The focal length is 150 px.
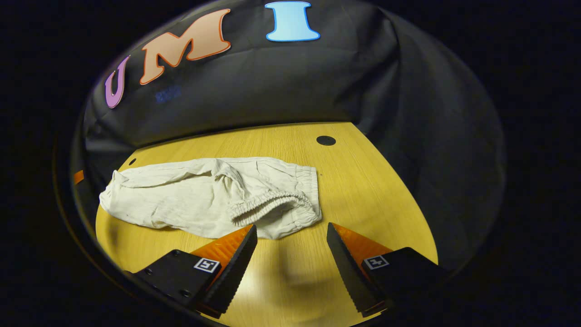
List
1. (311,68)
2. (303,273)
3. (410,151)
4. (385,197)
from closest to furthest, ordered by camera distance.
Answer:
(303,273) < (385,197) < (311,68) < (410,151)

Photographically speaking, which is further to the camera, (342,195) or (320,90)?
(320,90)

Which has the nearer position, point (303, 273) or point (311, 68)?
point (303, 273)

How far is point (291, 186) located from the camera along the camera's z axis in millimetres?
252

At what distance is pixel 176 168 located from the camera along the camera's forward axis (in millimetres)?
289

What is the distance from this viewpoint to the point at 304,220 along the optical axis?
196 mm

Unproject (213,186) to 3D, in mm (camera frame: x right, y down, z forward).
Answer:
(-148, 42, 246)

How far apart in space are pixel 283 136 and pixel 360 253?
38.8 cm

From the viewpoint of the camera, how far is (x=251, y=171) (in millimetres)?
280

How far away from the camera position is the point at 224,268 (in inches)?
2.50

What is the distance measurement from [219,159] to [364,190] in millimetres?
319

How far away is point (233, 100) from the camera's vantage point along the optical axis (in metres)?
0.364

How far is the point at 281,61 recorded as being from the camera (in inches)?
11.49

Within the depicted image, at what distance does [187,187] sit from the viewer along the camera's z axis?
240 mm

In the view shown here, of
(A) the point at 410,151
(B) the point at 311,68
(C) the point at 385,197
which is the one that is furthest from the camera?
(A) the point at 410,151

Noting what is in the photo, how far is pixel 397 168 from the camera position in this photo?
485 mm

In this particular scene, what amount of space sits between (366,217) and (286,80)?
0.418 metres

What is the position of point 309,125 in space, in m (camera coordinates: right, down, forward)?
(0.062, -0.162, 0.471)

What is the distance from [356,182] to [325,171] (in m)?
0.070

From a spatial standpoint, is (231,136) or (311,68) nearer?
(311,68)

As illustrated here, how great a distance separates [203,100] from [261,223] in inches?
16.69

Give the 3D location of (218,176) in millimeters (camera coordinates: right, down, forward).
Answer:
(-147, 22, 265)

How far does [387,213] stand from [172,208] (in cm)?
39.6
